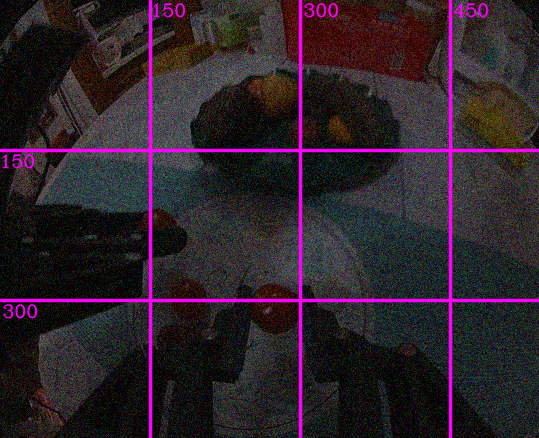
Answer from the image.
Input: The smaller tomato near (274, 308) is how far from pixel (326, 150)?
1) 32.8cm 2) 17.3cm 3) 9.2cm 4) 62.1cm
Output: 2
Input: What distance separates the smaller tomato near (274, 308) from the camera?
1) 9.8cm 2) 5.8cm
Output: 1
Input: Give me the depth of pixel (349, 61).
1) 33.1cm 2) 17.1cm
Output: 1
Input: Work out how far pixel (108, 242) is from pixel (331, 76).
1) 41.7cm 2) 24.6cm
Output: 2
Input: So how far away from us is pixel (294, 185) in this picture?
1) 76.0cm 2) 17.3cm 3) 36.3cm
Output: 2
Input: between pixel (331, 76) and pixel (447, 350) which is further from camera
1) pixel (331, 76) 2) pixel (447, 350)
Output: 1
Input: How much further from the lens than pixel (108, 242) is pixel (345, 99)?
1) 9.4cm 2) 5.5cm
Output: 1
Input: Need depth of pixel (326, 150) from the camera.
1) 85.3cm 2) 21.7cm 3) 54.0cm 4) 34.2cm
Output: 2
